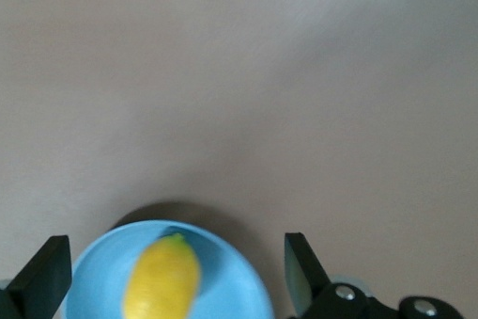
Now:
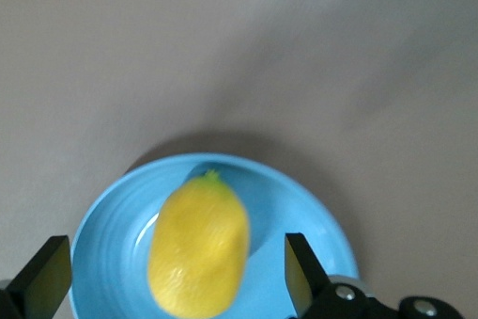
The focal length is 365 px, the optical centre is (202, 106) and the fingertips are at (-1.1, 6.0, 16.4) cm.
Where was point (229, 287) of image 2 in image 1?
out of view
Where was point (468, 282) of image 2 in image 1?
out of view
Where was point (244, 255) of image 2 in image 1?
[193, 298]
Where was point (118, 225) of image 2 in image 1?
[106, 261]
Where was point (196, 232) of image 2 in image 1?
[162, 278]
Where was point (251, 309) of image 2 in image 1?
out of view
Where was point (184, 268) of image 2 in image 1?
[149, 303]
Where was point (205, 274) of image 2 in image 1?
[163, 308]
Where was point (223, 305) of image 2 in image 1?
out of view
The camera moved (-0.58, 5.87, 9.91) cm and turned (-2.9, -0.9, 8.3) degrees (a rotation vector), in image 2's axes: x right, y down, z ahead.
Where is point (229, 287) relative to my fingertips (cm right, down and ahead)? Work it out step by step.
In image 1: out of view, so can't triangulate
Depth by eye ≈ 21.6 cm
Right of the camera = (x − centre x) × depth ÷ focal length = (229 − 202) × 21.6 ÷ 365 = 1.6 cm
Down from the camera = (y − centre y) × depth ÷ focal length = (287 − 106) × 21.6 ÷ 365 = 10.7 cm
From the fingertips = (right, down, depth) − fingertips = (1.6, 10.7, 21.6) − (-1.1, 6.0, 16.4) = (2.7, 4.7, 5.2) cm
Between the fingers? no
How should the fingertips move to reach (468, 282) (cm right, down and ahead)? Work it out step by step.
In image 1: out of view, so can't triangulate
Depth by eye ≈ 24.8 cm
Right of the camera ≈ 18.3 cm
Down from the camera ≈ 12.1 cm
From the fingertips = (right, down, depth) − fingertips = (18.3, 12.1, 24.8) − (-1.1, 6.0, 16.4) = (19.4, 6.1, 8.4) cm
Between the fingers? no
